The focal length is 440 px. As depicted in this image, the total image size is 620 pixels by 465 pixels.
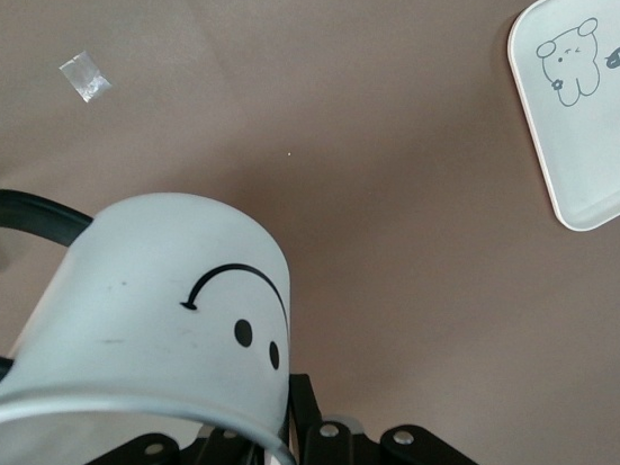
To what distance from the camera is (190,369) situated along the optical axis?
109 millimetres

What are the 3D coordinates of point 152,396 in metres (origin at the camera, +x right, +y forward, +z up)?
(-0.036, 0.099, -0.038)

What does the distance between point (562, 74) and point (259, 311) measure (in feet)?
1.228

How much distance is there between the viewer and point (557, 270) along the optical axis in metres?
0.439

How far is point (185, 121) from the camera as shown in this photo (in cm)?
34.2

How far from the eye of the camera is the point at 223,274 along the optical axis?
0.136m

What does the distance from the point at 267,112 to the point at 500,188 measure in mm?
224

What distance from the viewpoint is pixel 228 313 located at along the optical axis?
0.128 meters

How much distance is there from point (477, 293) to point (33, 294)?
403 mm

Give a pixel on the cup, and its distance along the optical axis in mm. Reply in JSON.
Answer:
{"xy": [158, 307], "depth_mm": 119}

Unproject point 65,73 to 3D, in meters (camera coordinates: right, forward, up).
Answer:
(-0.180, 0.319, 0.117)

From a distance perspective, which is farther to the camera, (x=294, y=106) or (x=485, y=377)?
(x=485, y=377)

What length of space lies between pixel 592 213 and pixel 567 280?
0.240ft

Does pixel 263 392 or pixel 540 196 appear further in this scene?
pixel 540 196

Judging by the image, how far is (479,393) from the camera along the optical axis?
470mm

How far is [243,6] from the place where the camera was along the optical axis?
32.5cm

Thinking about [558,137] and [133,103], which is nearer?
[133,103]

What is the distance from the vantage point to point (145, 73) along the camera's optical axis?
328 millimetres
